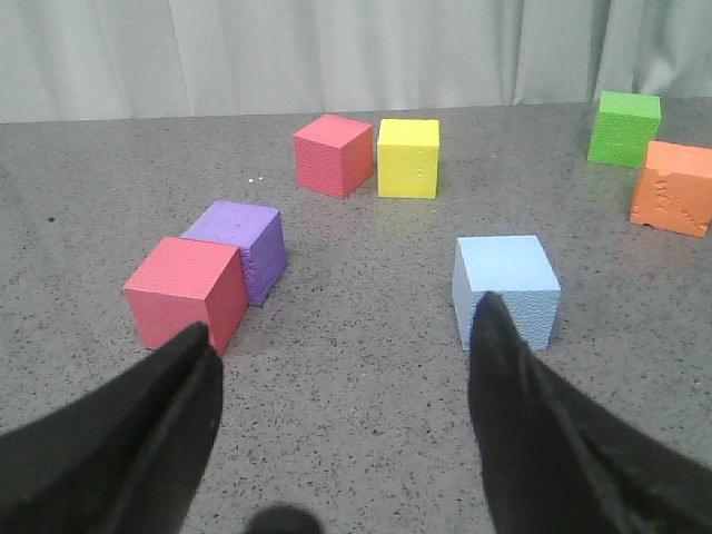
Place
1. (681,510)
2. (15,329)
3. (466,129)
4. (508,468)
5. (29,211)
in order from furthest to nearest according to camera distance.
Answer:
(466,129) > (29,211) > (15,329) > (508,468) > (681,510)

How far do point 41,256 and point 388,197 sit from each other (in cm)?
33.6

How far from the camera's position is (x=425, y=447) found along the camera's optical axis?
0.337 m

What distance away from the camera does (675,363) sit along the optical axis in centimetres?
38.5

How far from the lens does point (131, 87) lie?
0.735 metres

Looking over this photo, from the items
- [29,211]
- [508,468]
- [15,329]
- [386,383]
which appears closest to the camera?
[508,468]

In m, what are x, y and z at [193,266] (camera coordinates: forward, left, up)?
(0.389, 0.117, -0.017)

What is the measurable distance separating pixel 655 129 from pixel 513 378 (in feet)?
1.881

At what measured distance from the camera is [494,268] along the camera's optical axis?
1.249 feet

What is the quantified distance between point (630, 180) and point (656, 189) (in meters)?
0.094

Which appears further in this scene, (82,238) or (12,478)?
(82,238)

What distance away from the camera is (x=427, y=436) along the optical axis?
34.3 centimetres

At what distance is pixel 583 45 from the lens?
0.707 m

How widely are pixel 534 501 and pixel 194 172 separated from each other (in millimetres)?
594

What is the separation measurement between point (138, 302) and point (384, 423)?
18.6cm

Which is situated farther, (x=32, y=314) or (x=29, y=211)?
(x=29, y=211)

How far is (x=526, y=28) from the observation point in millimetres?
688

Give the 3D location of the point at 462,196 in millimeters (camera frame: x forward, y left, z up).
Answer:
(569, -110, 48)

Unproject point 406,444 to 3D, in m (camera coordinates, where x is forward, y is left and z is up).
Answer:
(0.339, -0.031, -0.125)

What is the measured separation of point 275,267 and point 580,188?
33.2 cm

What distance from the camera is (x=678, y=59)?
721 mm

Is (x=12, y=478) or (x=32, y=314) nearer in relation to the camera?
(x=12, y=478)

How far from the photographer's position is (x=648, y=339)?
0.402 m
